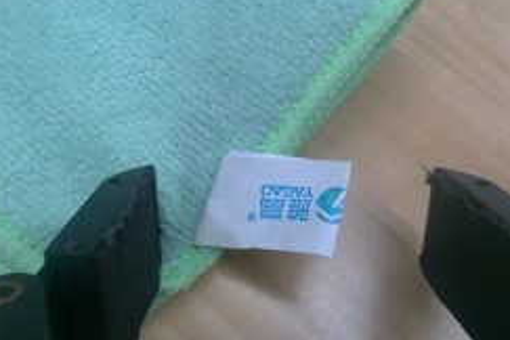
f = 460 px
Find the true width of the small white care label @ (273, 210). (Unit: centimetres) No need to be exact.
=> 3
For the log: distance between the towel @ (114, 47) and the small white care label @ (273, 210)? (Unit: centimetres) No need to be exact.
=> 6
